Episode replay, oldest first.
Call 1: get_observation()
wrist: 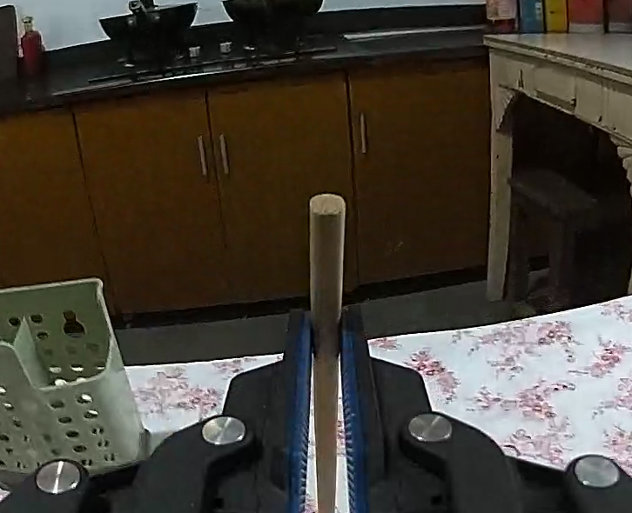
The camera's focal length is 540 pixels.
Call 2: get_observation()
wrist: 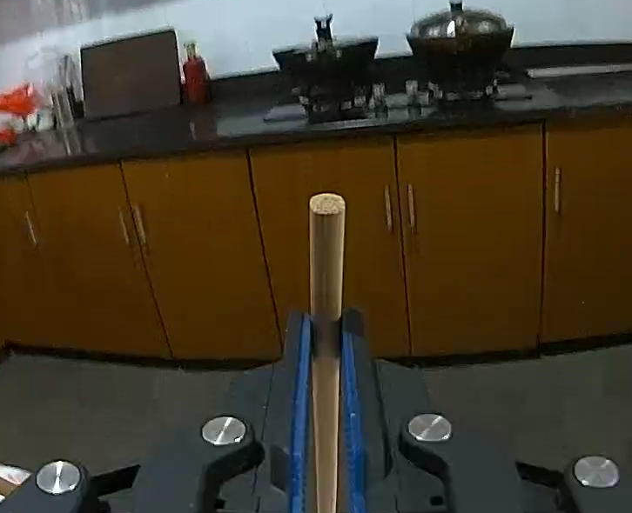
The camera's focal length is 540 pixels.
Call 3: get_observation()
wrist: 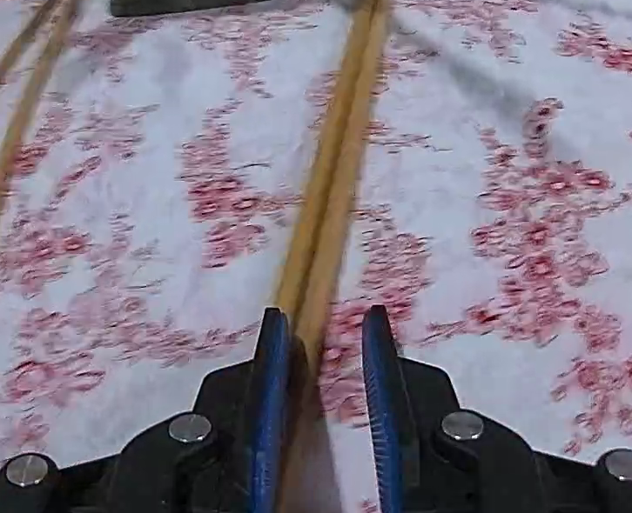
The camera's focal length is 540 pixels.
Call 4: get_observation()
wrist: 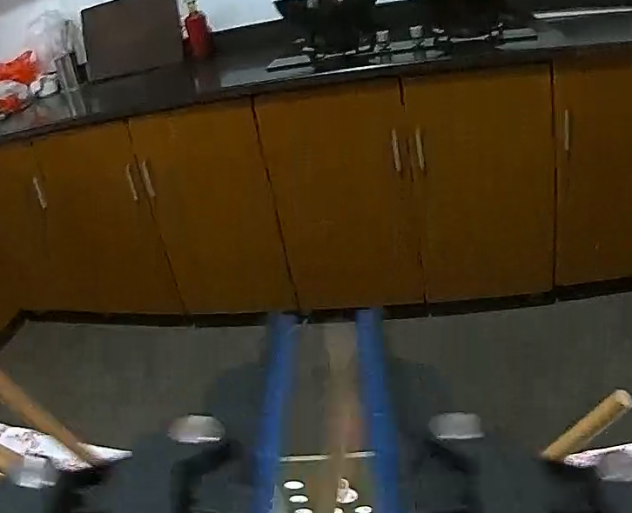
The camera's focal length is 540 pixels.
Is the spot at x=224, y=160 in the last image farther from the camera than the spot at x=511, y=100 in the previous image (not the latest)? yes
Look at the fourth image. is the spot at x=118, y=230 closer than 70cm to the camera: no
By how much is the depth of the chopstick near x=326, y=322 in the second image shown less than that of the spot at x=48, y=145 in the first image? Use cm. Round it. 123
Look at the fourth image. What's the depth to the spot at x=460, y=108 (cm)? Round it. 124
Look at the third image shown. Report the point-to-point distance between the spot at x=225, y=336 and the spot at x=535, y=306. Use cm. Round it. 8
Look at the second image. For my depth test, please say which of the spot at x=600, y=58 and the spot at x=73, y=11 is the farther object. spot at x=73, y=11
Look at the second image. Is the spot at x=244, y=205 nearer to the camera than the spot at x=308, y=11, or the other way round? spot at x=244, y=205
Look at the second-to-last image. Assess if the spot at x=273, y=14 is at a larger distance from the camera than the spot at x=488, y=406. yes
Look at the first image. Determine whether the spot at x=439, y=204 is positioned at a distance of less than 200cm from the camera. yes
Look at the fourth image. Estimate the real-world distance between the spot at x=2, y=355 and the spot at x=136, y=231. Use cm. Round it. 78
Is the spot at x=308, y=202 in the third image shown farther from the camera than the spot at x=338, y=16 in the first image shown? no
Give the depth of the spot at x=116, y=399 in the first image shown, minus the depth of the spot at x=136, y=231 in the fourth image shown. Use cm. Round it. -126
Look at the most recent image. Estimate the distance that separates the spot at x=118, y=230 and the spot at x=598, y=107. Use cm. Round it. 142
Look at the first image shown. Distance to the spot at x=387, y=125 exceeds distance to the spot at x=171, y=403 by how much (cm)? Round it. 100
